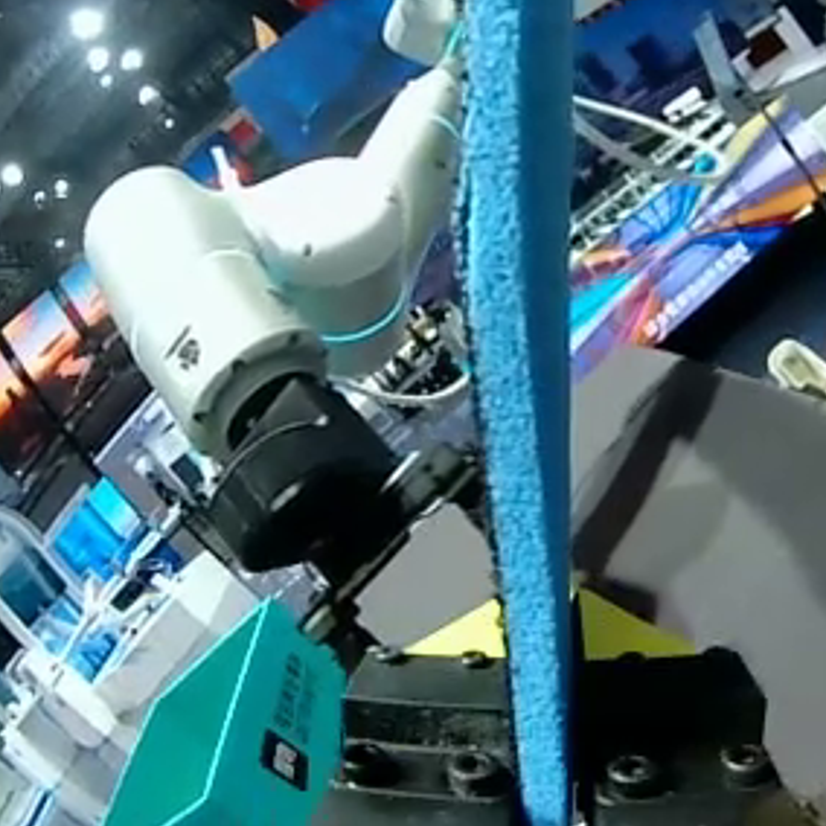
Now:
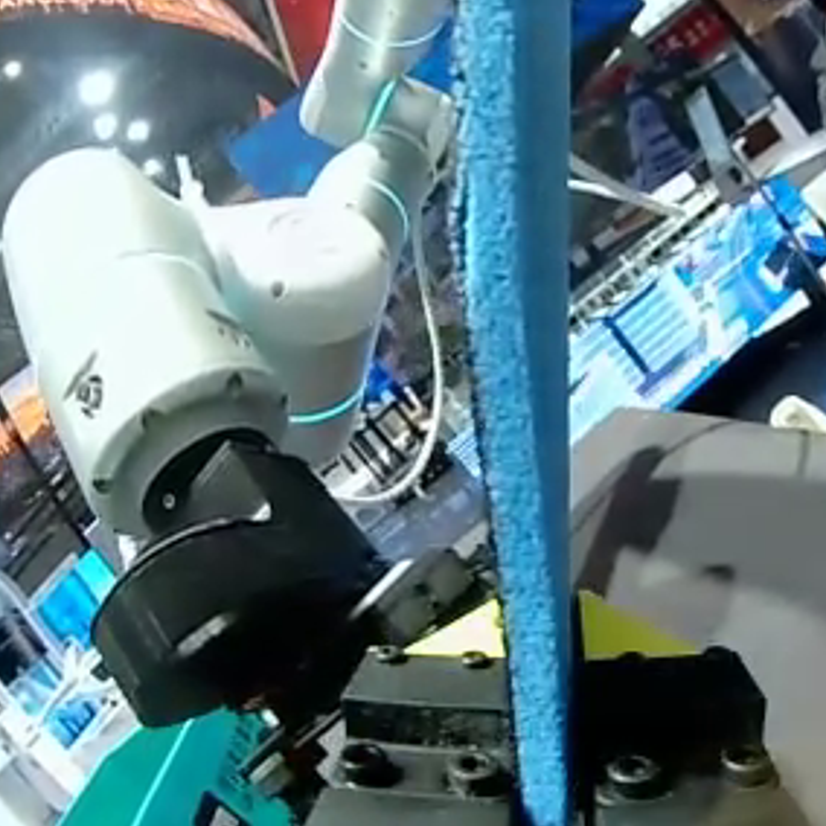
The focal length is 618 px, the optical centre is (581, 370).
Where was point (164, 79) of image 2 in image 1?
[154, 7]
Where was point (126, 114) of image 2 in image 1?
[119, 45]
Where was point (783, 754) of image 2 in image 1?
[760, 693]
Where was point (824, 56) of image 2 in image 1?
out of view
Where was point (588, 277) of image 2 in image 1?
[593, 195]
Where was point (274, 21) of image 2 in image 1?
out of view
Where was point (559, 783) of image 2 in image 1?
on the gripper
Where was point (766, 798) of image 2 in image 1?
on the gripper
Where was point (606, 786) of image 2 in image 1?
on the gripper
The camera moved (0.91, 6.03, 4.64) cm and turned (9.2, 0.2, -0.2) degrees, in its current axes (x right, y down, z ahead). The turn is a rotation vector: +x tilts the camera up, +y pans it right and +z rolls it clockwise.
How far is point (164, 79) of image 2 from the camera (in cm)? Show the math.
Match in image 1: (154, 7)
Lens distortion: too large to triangulate
Depth by eye ≈ 380.0 cm
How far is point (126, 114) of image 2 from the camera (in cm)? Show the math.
Match in image 1: (119, 45)
Lens distortion: too large to triangulate
Depth by eye ≈ 375.3 cm
